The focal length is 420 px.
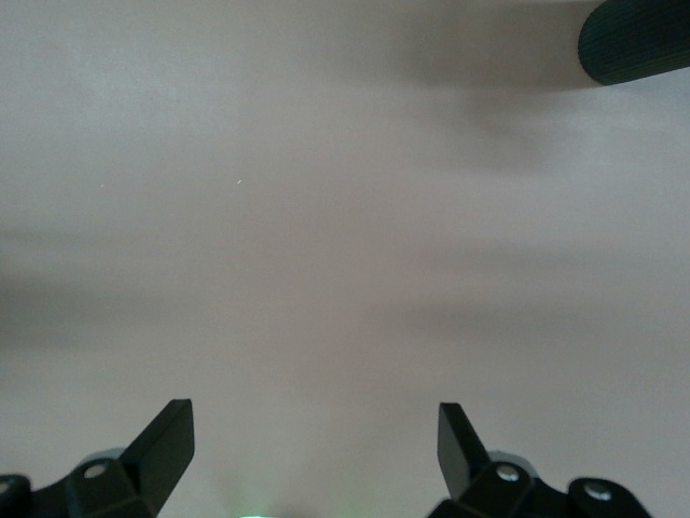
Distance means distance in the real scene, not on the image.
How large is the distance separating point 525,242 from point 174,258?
18.54 inches

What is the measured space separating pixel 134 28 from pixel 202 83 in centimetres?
9.4

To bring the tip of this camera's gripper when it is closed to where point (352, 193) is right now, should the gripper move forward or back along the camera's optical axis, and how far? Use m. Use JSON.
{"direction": "forward", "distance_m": 0.374}

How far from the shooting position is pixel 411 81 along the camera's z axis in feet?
1.656

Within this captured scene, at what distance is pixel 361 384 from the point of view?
0.609m

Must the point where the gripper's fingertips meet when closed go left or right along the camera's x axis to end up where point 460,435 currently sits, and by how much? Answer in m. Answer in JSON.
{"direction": "right", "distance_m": 0.044}

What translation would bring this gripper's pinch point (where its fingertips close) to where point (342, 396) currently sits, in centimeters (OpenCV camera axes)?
(0.3, 14.0, 44.9)

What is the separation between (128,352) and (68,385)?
10.7 cm

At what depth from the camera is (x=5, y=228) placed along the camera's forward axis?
533mm

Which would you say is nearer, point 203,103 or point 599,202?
point 203,103

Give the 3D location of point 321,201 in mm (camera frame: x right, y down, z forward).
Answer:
(-33, -76, 538)

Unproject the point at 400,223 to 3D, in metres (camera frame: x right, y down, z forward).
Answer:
(0.069, -0.048, 0.550)

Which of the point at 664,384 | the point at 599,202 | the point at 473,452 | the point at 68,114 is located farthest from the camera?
the point at 664,384

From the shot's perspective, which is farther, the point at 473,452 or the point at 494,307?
the point at 494,307

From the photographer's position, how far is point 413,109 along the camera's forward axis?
1.684 feet

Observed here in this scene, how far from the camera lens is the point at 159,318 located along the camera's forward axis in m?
0.572

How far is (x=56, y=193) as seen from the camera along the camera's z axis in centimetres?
52.5

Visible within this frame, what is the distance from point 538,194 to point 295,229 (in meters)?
0.322

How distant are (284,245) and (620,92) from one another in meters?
0.467

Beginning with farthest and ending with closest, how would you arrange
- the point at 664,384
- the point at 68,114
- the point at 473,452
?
the point at 664,384, the point at 68,114, the point at 473,452

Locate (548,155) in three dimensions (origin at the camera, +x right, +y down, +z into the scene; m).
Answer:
(0.258, -0.135, 0.533)

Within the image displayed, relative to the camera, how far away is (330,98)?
507mm

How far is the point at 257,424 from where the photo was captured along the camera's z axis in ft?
2.038

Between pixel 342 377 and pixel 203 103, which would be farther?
pixel 342 377

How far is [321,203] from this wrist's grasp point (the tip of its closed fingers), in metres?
0.399

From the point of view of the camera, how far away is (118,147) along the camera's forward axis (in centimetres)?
51.3

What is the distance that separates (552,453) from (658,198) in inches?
16.16
